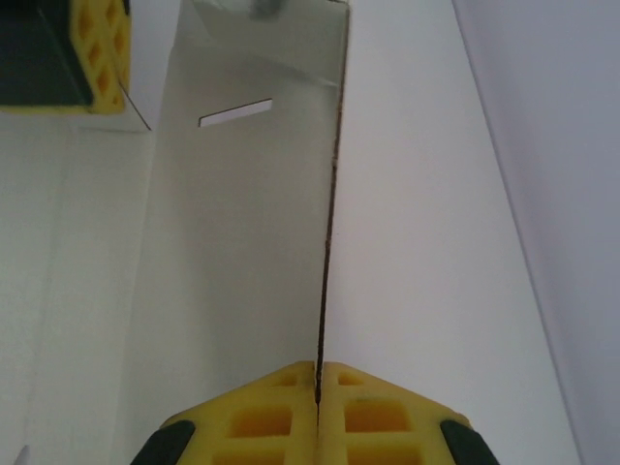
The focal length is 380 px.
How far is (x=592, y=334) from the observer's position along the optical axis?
1.692ft

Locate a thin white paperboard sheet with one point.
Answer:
[242, 223]

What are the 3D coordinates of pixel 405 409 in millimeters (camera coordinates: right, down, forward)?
(17, 32, 68)

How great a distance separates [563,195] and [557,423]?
0.299 metres

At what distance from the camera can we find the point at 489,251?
0.454 m

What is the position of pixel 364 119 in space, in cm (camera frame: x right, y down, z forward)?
(5.1, -10.7, 36.1)

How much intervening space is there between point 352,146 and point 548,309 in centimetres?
40.6

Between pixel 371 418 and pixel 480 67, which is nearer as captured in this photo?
pixel 371 418

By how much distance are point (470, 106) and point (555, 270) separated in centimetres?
26.8

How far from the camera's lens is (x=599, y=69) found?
1.506 ft

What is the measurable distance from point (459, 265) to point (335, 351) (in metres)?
0.194

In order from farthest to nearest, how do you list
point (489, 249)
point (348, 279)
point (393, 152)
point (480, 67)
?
1. point (480, 67)
2. point (489, 249)
3. point (393, 152)
4. point (348, 279)

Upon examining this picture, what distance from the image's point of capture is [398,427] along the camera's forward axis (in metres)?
0.070

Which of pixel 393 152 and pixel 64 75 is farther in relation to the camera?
pixel 393 152

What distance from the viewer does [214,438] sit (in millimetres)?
60

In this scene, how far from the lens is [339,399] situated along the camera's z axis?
71 millimetres

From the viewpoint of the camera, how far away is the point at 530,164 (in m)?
0.542

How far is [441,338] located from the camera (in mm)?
368
